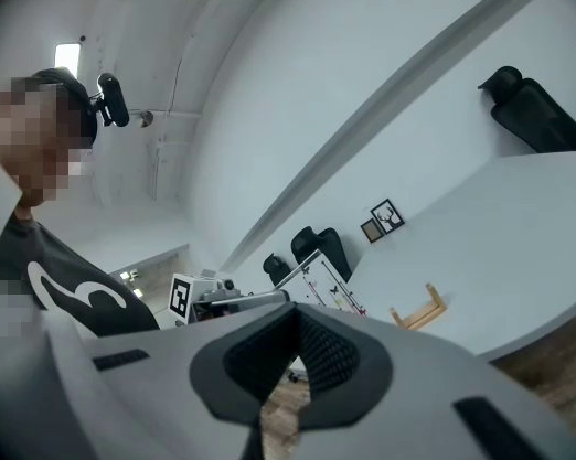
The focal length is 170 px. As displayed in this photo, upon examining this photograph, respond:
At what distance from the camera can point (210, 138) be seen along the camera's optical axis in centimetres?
169.7

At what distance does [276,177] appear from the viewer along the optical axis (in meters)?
1.279

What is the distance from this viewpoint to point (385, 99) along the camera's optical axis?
0.750 metres

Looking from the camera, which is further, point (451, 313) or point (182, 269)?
point (182, 269)

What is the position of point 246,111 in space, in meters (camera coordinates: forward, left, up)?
(1.274, 0.383, 1.030)

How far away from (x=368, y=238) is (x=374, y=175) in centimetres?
43.7

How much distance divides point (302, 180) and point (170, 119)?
5.796 ft

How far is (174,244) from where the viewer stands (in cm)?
235.1

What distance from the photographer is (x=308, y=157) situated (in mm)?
1059

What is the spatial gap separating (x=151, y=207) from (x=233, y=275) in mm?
1745

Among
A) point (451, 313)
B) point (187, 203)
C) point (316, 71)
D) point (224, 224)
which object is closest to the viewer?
point (451, 313)

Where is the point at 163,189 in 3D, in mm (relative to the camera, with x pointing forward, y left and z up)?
(2421, 2061, 652)

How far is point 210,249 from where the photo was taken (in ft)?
8.042

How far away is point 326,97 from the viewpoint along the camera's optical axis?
2.797 feet

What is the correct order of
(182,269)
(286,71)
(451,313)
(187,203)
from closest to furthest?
(451,313) < (286,71) < (187,203) < (182,269)

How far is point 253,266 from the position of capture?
2105 millimetres

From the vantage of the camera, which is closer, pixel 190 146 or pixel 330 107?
pixel 330 107

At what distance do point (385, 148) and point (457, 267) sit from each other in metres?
0.861

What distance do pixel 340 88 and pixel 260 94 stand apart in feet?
2.263

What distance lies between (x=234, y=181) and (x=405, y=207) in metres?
1.510

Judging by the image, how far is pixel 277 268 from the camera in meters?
1.626

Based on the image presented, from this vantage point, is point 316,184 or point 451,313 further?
point 316,184

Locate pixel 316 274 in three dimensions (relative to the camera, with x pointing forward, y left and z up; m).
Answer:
(0.188, -0.032, -0.051)
